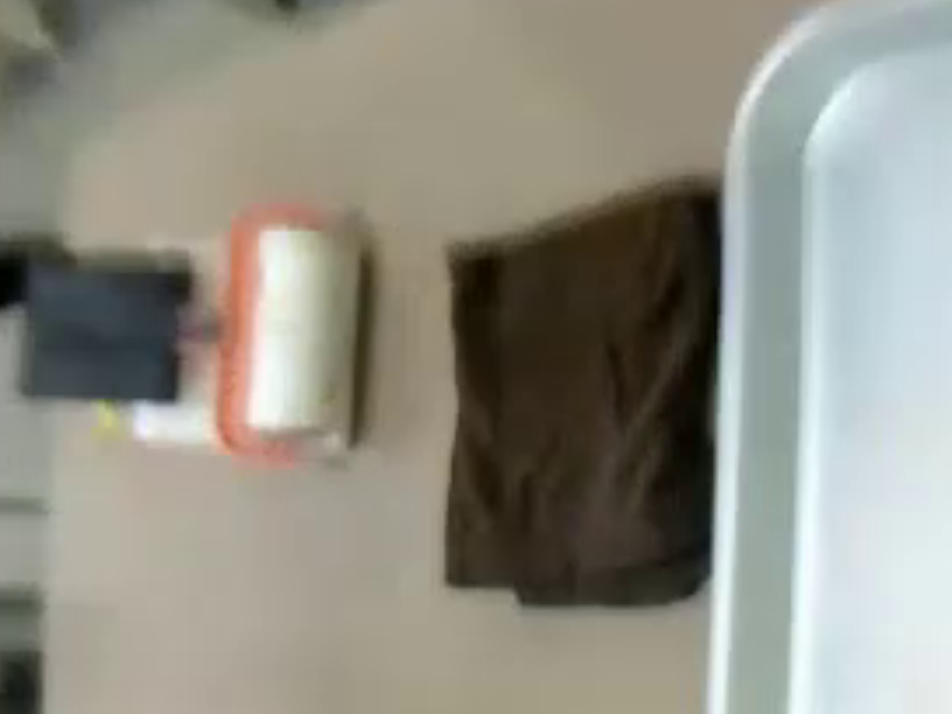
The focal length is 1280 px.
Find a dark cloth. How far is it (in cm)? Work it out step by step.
Position in the image: (586, 320)
Endpoints: (577, 605), (587, 216)
Size in pixels = sqrt((587 - 577)^2 + (605 - 216)^2) = 389 px
Real size ≈ 15.8 cm
Distance from the camera = focal length * real size / size in pixels = 1280 * 15.8 / 389 = 52.0 cm
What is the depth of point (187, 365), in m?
0.66
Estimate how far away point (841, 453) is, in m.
0.43
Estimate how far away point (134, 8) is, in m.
3.00
